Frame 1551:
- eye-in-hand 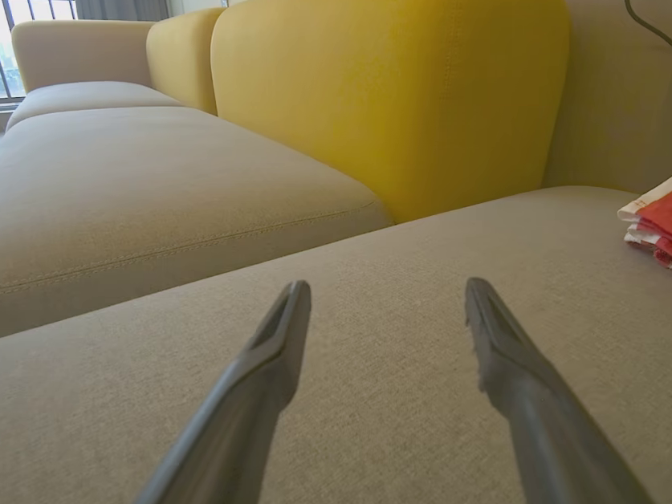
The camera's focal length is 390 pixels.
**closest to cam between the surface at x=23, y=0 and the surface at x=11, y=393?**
surface at x=11, y=393

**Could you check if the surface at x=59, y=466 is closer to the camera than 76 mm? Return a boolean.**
False

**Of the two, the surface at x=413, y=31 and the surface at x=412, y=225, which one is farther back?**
surface at x=413, y=31

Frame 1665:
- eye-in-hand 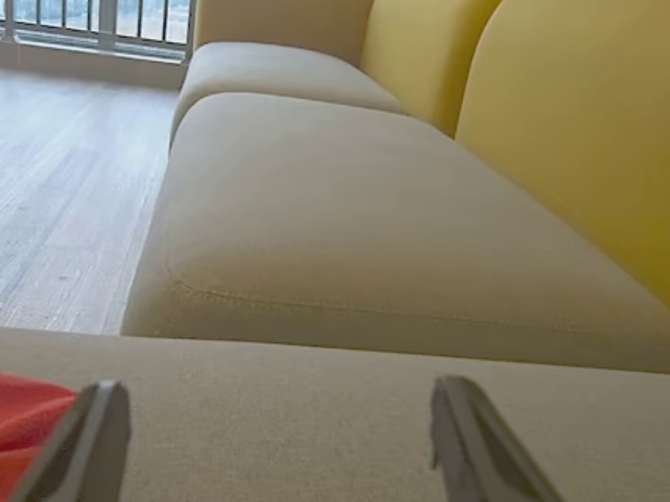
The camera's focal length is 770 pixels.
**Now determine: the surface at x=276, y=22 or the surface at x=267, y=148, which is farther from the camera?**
surface at x=276, y=22

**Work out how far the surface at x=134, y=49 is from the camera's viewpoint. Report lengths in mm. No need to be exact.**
3986

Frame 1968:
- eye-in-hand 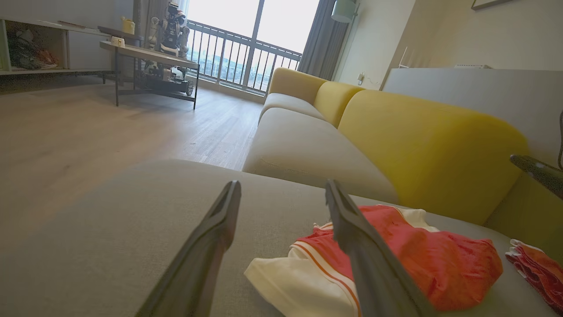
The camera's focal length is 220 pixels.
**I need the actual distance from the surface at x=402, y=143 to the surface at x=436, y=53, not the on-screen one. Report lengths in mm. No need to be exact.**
1311

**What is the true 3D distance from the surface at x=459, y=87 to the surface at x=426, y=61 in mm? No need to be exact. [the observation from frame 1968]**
880

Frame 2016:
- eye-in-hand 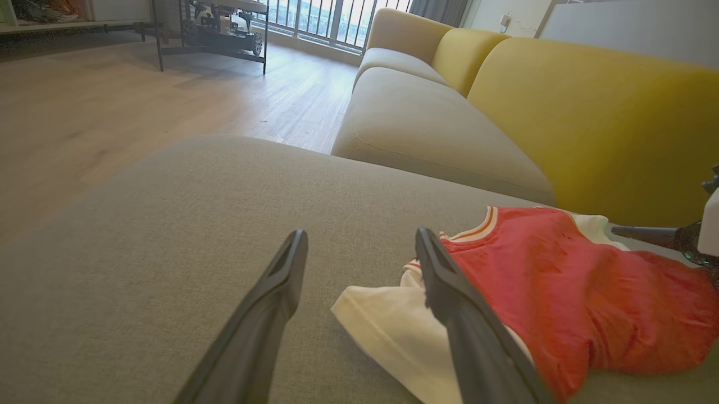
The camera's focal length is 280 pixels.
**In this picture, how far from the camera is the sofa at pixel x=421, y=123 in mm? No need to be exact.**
766

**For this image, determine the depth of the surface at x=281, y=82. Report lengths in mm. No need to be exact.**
2069

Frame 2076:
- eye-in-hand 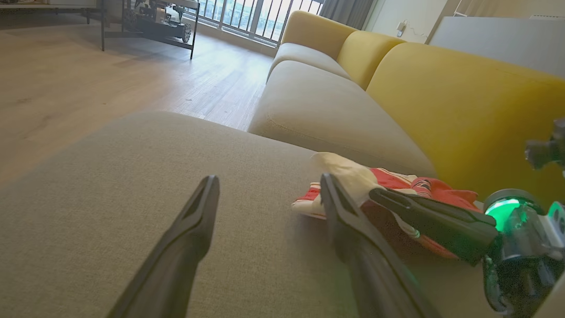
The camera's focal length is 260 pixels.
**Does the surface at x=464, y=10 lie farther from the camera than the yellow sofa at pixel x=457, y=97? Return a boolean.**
True

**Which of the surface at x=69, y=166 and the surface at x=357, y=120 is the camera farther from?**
surface at x=357, y=120

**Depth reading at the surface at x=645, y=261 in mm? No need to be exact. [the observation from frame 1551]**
302

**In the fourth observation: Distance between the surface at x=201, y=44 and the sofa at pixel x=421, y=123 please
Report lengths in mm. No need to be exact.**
2479

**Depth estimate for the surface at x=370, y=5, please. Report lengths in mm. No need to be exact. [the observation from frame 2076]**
3374

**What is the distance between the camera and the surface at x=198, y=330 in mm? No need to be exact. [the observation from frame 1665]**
708

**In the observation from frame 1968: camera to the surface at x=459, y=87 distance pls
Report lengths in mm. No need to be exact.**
1081

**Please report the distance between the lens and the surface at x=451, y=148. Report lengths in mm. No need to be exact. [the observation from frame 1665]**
1465

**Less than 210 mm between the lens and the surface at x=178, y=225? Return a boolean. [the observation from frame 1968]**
False

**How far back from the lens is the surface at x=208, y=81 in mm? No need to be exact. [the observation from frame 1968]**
3797

